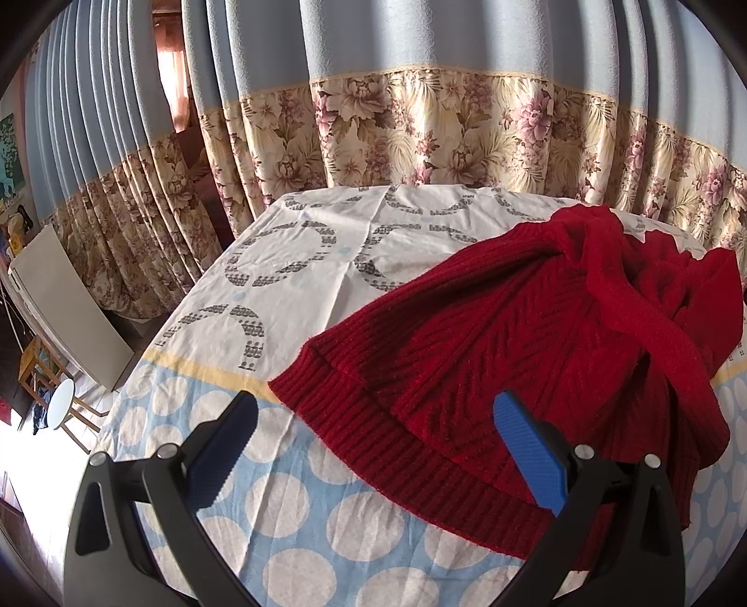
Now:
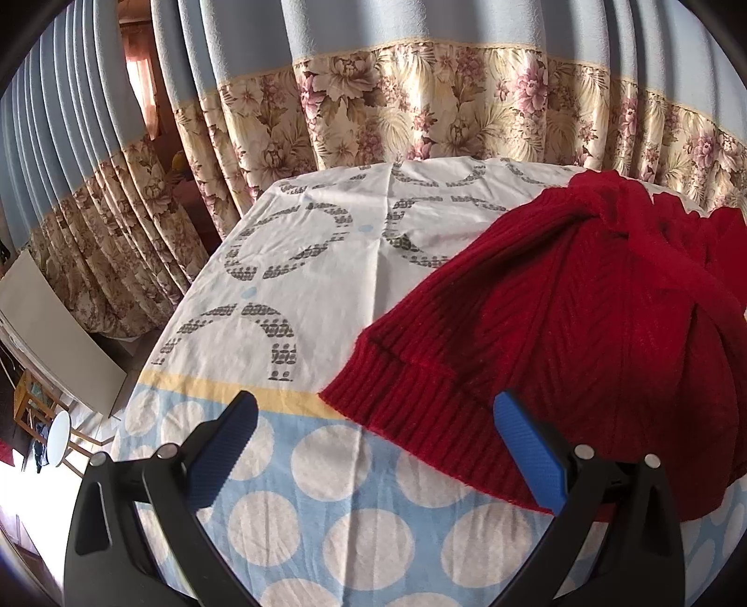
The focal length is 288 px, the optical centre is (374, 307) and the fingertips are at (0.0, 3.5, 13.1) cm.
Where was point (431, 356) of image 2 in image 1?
[352, 366]
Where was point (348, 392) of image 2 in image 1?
[287, 384]
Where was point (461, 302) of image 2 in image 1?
[395, 325]
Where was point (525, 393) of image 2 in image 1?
[424, 409]
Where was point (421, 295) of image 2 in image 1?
[360, 316]
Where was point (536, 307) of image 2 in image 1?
[464, 336]
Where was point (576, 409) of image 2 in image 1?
[471, 432]
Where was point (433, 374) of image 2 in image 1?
[349, 380]
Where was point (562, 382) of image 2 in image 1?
[466, 406]
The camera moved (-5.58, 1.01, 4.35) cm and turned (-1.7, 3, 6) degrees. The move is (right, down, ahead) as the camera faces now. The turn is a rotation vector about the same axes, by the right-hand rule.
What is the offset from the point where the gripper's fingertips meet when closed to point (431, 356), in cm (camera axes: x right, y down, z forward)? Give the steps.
Same point in image 1: (352, 366)
Lens distortion: small
With the camera's turn undone = (352, 366) rotated by (1.7, -3, -6) degrees = (343, 360)
Disparity in x = 343 - 431 = -88 px
Pixels from centre = 343 - 374 = -31 px
Depth = (focal length × move right - pixels from centre × move ahead) / disparity = (288 × (-5.58) - (-31) × 4.35) / (-88) = (-1607.04 - (-134.85)) / (-88) = -1472.19 / (-88) = 16.7 cm
Right of the camera ≈ 3.4 cm
Down from the camera ≈ 3.0 cm
From the fingertips = (right, down, depth) - fingertips = (3.4, 3.0, 16.7) - (0.0, 3.5, 13.1) = (3.4, -0.5, 3.6) cm
Between the fingers? no
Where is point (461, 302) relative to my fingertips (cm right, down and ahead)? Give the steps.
Same point in image 1: (395, 325)
Lens distortion: small
With the camera's turn undone = (395, 325) rotated by (1.7, -3, -6) degrees = (381, 315)
Disparity in x = 381 - 461 = -80 px
Pixels from centre = 381 - 374 = 7 px
Depth = (focal length × move right - pixels from centre × move ahead) / disparity = (288 × (-5.58) - 7 × 4.35) / (-80) = (-1607.04 - 30.45) / (-80) = -1637.49 / (-80) = 20.5 cm
Right of the camera ≈ 6.4 cm
Down from the camera ≈ -0.3 cm
From the fingertips = (right, down, depth) - fingertips = (6.4, -0.3, 20.5) - (0.0, 3.5, 13.1) = (6.4, -3.8, 7.4) cm
Between the fingers? no
